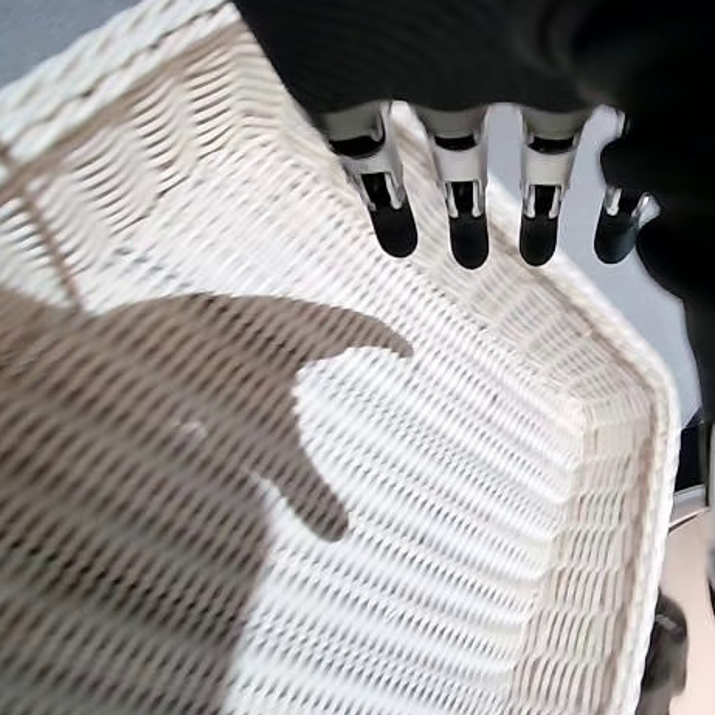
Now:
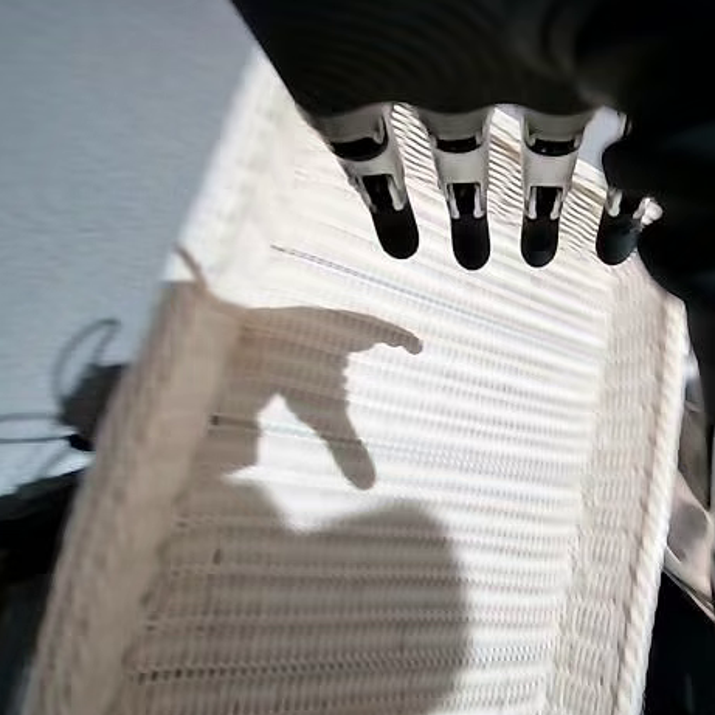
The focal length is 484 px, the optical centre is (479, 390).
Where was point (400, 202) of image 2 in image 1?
on the gripper
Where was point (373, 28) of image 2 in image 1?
on the gripper
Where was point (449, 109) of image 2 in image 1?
on the gripper
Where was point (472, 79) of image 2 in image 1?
on the gripper
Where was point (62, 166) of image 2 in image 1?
out of view
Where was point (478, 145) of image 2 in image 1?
on the gripper
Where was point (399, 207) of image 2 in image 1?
on the gripper
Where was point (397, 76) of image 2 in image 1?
on the gripper
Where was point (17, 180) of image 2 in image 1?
out of view
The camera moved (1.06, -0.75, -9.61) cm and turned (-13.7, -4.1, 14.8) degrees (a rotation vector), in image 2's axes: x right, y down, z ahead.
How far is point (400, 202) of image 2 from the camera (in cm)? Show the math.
Match in image 1: it moves with the camera, so can't triangulate
Depth ≈ 13.8 cm
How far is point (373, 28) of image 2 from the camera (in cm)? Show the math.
Match in image 1: it moves with the camera, so can't triangulate
Depth ≈ 6.3 cm
